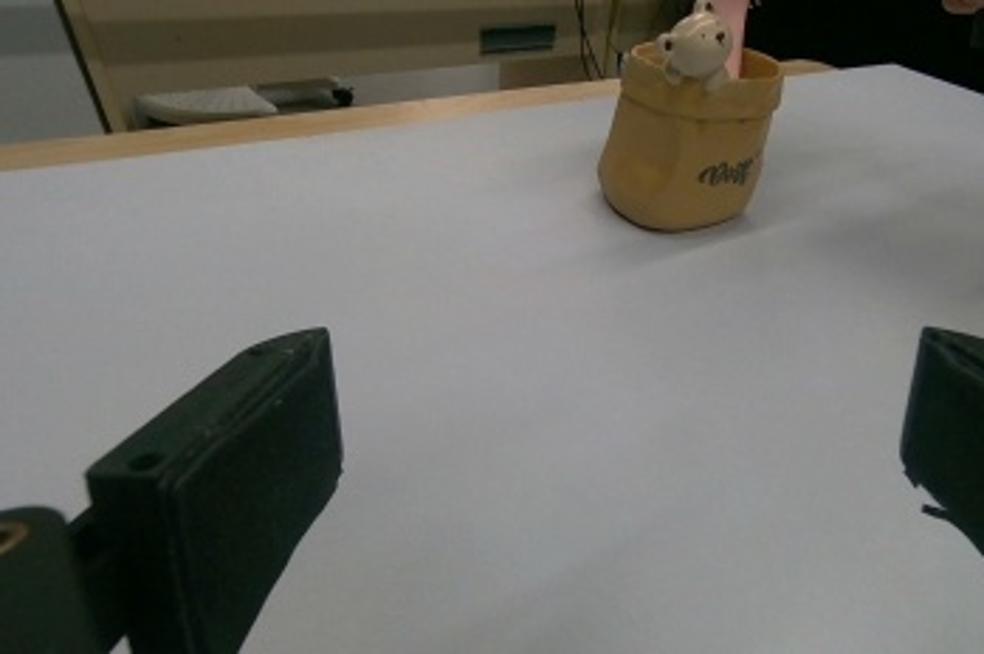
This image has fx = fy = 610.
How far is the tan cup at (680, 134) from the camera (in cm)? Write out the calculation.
Physical size ≈ 7.4 cm
Edges: (614, 117), (759, 155)
Size in the image = √((759 - 614)² + (155 - 117)²) = 150 px
Distance from the camera = focal length · physical size / size in the image = 610 · 7.4 / 150 = 30.1 cm
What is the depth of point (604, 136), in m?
0.415
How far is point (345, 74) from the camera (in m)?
1.409
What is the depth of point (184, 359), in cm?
21.6
